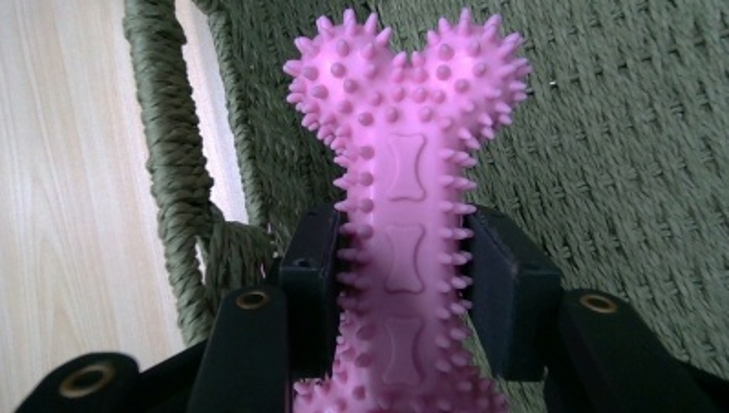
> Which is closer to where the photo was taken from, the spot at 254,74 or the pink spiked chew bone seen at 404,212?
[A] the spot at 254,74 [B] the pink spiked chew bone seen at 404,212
B
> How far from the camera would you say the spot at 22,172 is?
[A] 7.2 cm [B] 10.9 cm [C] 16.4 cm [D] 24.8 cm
D
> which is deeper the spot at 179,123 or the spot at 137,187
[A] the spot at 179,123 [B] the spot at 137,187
B
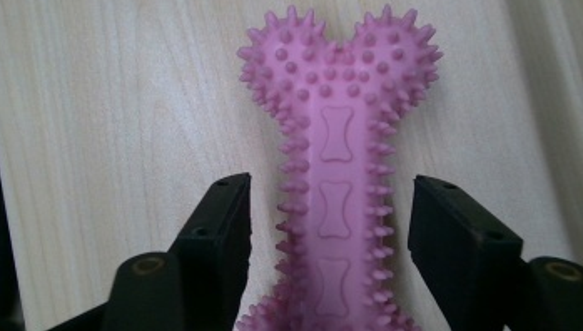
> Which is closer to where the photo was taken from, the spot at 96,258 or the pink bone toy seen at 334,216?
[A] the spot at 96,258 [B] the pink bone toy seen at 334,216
B
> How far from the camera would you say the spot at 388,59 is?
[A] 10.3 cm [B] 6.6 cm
A
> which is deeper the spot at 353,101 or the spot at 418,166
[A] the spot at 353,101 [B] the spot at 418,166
B
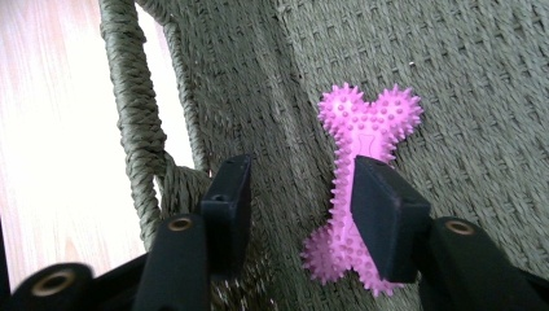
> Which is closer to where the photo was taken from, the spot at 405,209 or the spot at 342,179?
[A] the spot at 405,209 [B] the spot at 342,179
A
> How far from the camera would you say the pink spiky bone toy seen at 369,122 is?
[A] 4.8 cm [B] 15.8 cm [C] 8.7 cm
B
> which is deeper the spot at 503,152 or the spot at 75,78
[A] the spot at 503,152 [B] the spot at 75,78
B
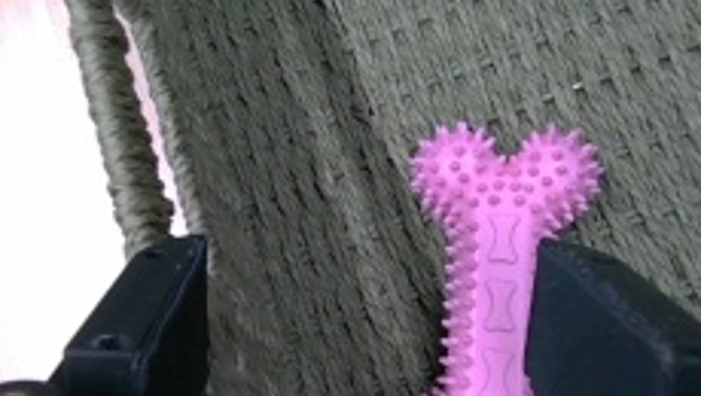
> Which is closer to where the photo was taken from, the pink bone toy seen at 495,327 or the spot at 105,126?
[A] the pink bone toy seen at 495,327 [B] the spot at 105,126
B
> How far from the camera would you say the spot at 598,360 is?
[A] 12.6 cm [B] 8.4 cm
B
